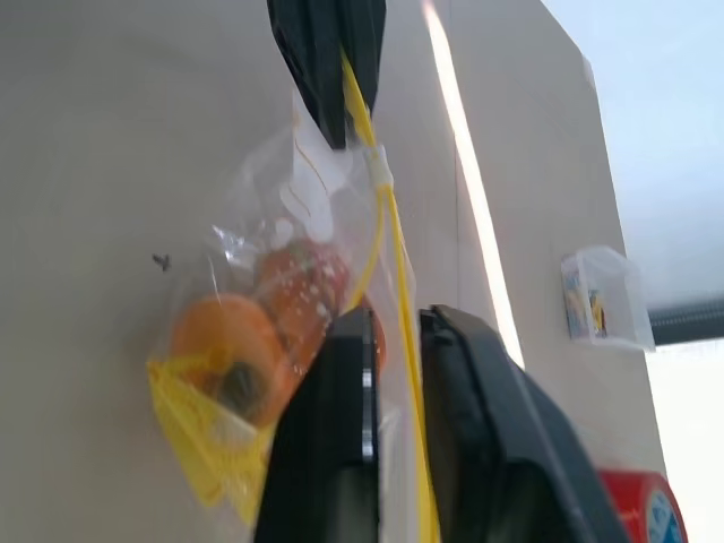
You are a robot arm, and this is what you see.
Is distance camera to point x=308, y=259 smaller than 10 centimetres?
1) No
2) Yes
1)
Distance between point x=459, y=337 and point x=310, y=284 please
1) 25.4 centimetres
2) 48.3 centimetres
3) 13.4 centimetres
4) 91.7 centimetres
3)
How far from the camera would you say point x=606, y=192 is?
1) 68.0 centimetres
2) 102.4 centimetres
1)
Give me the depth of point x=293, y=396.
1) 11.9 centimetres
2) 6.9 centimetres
2)
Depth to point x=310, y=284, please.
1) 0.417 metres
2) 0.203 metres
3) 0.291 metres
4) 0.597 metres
2)
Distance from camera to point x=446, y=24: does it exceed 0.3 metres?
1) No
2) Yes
2)
